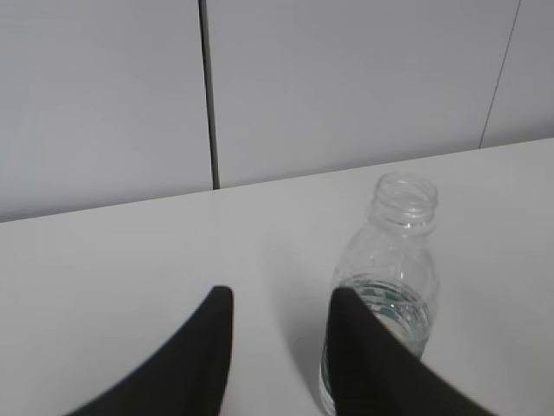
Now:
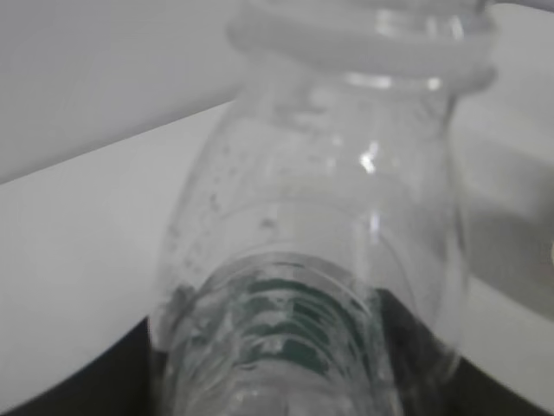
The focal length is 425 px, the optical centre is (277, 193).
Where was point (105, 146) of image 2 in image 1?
[295, 175]
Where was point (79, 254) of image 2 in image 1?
[276, 239]
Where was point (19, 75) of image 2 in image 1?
[263, 125]
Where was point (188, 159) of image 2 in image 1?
[350, 196]
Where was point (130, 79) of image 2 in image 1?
[324, 135]
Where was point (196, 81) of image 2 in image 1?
[367, 142]
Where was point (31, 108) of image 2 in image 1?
[263, 145]
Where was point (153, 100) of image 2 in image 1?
[334, 151]
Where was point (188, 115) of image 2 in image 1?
[354, 165]
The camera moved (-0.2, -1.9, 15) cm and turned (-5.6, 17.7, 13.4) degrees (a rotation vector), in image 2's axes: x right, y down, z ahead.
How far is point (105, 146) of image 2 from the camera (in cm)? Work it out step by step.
In image 1: (295, 175)
Lens distortion: small
Without the rotation = (295, 175) rotated by (5.6, -17.7, -13.4) degrees = (152, 144)
Disparity in x = 152 - 105 = 47 px
Pixels from centre = 152 - 277 = -125 px
Depth = (focal length · move right - pixels from centre · move ahead) / disparity = (425 · (-0.2) - (-125) · 15) / 47 = (-85 - (-1875)) / 47 = 1790 / 47 = 38.1 cm
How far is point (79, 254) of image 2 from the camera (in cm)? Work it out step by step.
In image 1: (276, 239)
Lens distortion: small
Without the rotation = (276, 239) rotated by (5.6, -17.7, -13.4) degrees = (148, 213)
Disparity in x = 148 - 79 = 69 px
Pixels from centre = 148 - 277 = -129 px
Depth = (focal length · move right - pixels from centre · move ahead) / disparity = (425 · (-0.2) - (-129) · 15) / 69 = (-85 - (-1935)) / 69 = 1850 / 69 = 26.8 cm
